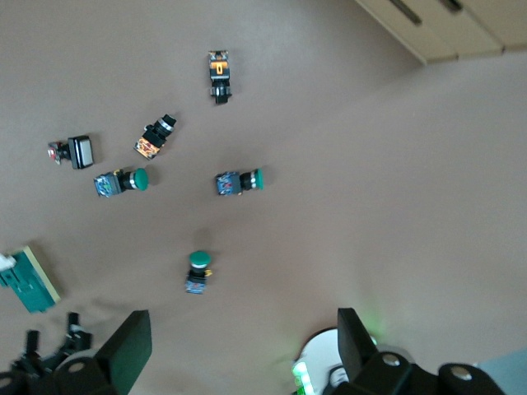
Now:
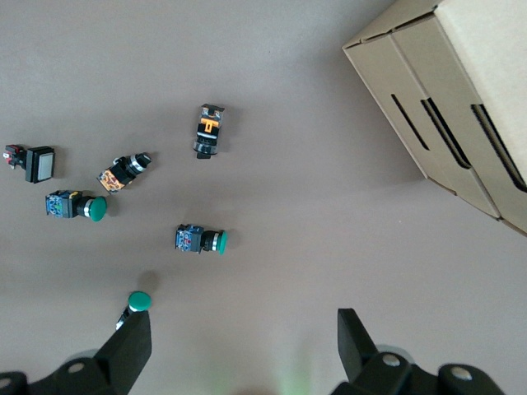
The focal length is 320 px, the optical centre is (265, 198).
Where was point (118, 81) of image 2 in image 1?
[129, 54]
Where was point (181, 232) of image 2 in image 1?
[220, 178]
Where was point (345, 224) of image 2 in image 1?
[364, 130]
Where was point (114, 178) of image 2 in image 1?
[148, 144]
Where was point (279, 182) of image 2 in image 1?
[294, 107]
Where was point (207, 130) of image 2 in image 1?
[219, 72]
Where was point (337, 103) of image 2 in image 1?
[325, 16]
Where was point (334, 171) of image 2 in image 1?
[340, 82]
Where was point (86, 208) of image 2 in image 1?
[131, 180]
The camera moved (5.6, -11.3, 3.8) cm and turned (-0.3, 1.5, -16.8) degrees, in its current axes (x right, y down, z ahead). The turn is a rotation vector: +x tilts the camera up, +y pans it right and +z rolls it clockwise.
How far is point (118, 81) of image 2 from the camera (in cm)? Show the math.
In image 1: (129, 54)
Lens distortion: small
Corrected for the turn = (129, 54) rotated by (0.3, -1.5, 16.8) degrees = (167, 16)
Shift in y = 16 − 81 = -65 px
Pixels from centre = 16 − 198 = -182 px
Depth = (focal length × move down − pixels from centre × move ahead) / shift = (320 × (-11.3) − (-182) × 3.8) / (-65) = (-3616 − (-691.6)) / (-65) = -2924.4 / (-65) = 45.0 cm
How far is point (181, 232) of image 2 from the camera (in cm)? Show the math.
In image 1: (220, 178)
Lens distortion: small
Corrected for the turn = (220, 178) rotated by (0.3, -1.5, 16.8) degrees = (220, 163)
Shift in y = 163 − 232 = -69 px
Pixels from centre = 163 − 198 = -35 px
Depth = (focal length × move down − pixels from centre × move ahead) / shift = (320 × (-11.3) − (-35) × 3.8) / (-69) = (-3616 − (-133)) / (-69) = -3483 / (-69) = 50.5 cm
